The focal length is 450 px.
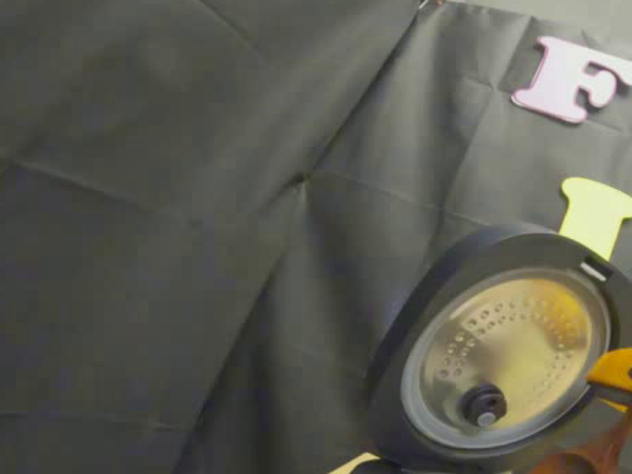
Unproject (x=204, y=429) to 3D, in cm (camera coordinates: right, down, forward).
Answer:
(-27.2, 46.4, 87.6)

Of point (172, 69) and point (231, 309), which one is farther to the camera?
point (231, 309)

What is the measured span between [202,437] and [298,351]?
32.0 centimetres

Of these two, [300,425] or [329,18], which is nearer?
[300,425]

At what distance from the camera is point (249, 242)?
892mm

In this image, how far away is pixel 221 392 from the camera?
0.893 meters

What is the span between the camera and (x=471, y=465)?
37.5 cm

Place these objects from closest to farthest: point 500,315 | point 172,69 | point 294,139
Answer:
point 500,315, point 172,69, point 294,139

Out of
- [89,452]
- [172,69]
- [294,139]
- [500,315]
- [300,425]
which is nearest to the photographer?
[500,315]

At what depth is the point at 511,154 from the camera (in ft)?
3.180

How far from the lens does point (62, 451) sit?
561 millimetres

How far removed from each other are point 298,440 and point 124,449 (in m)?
0.371

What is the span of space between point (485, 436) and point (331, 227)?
660 mm

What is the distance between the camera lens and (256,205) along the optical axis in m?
0.901

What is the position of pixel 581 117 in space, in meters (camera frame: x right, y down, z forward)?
(0.641, -0.396, 0.952)

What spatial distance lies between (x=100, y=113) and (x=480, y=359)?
2.176 feet

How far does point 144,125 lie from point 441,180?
0.646m

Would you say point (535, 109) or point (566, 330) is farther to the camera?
point (535, 109)

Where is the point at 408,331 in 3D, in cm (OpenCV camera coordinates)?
(7.3, 8.5, 33.4)

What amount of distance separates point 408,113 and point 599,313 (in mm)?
839

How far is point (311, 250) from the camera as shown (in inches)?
38.04

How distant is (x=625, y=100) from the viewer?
92.4 centimetres

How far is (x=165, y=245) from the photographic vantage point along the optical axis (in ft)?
2.437
